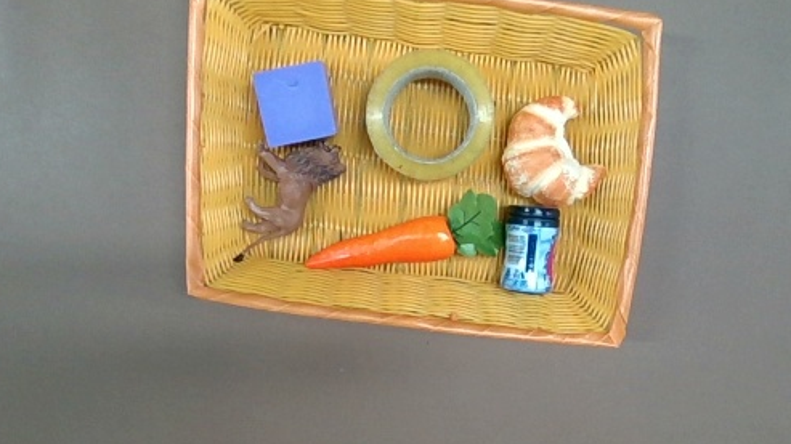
1. Would the basket at (260, 18) fit inside a box that only just holds the tape?
no
2. In a smallest-to-largest lineup, would putting the basket at (260, 18) after the tape be a mistake?
no
